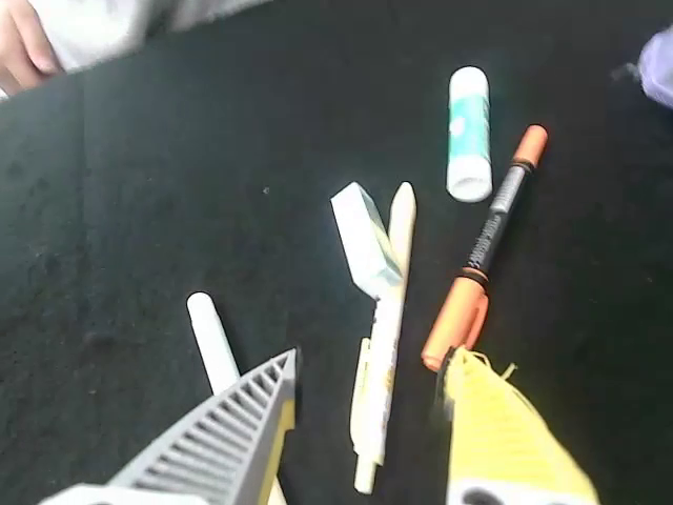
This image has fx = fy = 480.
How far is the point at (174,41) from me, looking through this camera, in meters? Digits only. 0.379
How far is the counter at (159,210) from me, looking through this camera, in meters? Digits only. 0.280
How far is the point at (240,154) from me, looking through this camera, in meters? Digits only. 0.291
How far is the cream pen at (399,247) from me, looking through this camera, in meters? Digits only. 0.224
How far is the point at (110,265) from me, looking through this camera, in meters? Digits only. 0.265
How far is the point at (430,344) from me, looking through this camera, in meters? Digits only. 0.195
